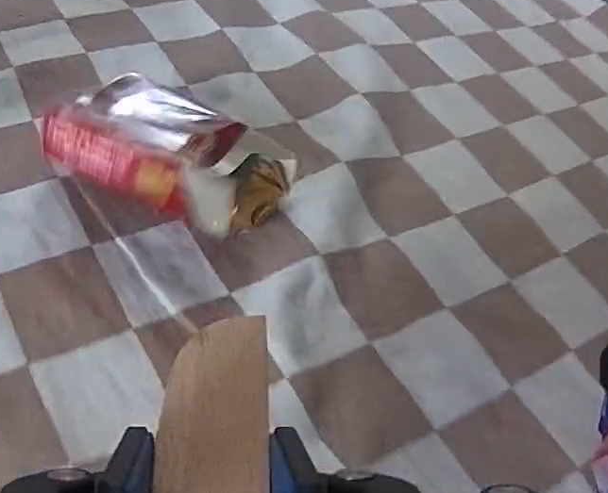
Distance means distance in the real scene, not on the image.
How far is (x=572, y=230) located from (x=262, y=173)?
0.153 m

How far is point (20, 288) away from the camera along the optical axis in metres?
0.226

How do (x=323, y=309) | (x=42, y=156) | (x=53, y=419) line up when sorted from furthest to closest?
1. (x=42, y=156)
2. (x=323, y=309)
3. (x=53, y=419)

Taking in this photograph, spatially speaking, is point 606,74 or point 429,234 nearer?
point 429,234

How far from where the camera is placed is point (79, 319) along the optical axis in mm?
224

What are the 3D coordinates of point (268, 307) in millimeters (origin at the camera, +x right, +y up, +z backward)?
(-12, -21, -244)

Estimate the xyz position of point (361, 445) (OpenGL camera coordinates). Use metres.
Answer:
(0.019, -0.062, -0.216)

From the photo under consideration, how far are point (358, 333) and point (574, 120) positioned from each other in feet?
0.727

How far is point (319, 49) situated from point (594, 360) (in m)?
0.212

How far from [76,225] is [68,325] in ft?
0.149

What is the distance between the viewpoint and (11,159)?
10.51 inches

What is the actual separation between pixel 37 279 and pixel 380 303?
0.404 feet

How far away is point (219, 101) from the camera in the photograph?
1.050 ft

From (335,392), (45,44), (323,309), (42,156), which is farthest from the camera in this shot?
(45,44)

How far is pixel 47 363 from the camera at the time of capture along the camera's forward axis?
0.688 ft

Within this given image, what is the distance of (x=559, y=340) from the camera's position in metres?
0.267

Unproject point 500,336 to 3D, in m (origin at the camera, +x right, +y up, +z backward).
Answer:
(0.076, -0.033, -0.261)

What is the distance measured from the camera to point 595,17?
499 mm

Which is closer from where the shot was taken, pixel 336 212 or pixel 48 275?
pixel 48 275

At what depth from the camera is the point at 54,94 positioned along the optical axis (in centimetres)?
30.1

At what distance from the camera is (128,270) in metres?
0.242

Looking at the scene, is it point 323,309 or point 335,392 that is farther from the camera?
point 323,309

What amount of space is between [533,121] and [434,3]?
126 mm
